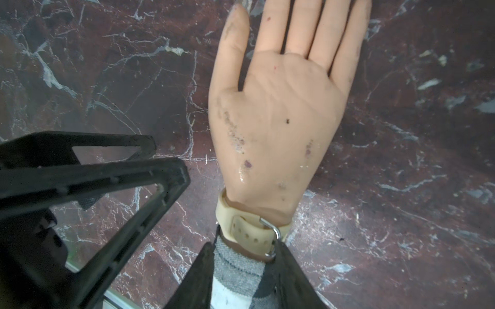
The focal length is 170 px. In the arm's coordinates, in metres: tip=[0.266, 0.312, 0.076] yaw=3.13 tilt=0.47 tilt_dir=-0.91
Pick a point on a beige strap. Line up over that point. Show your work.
Beige strap: at (243, 229)
Going straight down, the gripper lands at: (250, 238)
Gap right in the picture ≈ -0.004 m
Gap up in the picture ≈ 0.005 m
Picture right, in the arm's axes = (cos(yaw), sin(yaw)) = (cos(3.13), sin(3.13)) = (-1.000, 0.012)
Picture up, in the arm's axes = (-sin(yaw), cos(yaw)) = (-0.012, -1.000)
Move = gap right × picture right + gap up × picture up = -0.004 × (-1.000, 0.012) + 0.005 × (-0.012, -1.000) = (0.004, -0.005) m
New position = tip + move = (0.266, 0.312) + (0.004, -0.005) = (0.270, 0.307) m
Length of the move = √(0.004² + (-0.005)²) = 0.006 m
Lined up before moving (within 0.02 m)? 0.006 < 0.02, so yes
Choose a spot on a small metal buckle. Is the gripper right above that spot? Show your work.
Small metal buckle: at (263, 221)
Going straight down, the gripper lands at: (250, 238)
Gap right in the picture ≈ 0.007 m
Gap up in the picture ≈ 0.009 m
Picture right, in the arm's axes = (cos(yaw), sin(yaw)) = (cos(3.13), sin(3.13)) = (-1.000, 0.012)
Picture up, in the arm's axes = (-sin(yaw), cos(yaw)) = (-0.012, -1.000)
Move = gap right × picture right + gap up × picture up = 0.007 × (-1.000, 0.012) + 0.009 × (-0.012, -1.000) = (-0.007, -0.009) m
New position = tip + move = (0.266, 0.312) + (-0.007, -0.009) = (0.259, 0.303) m
Length of the move = √((-0.007)² + (-0.009)²) = 0.011 m
Lined up (within 0.02 m)? 0.011 < 0.02, so yes
